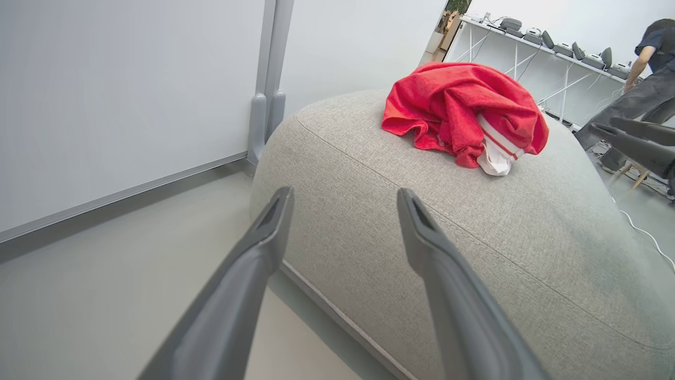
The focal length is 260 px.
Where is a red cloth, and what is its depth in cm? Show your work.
Position in the image: (449, 91)
Opposite edges: (395, 83), (545, 145)
Size in pixels = sqrt((545 - 395)^2 + (145 - 83)^2) = 162 px
Actual size: about 20.5 cm
Distance = focal length * actual size / size in pixels = 260 * 20.5 / 162 = 32.9 cm
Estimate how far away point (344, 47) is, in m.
0.773
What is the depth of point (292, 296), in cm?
49.3
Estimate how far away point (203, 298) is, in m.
0.061
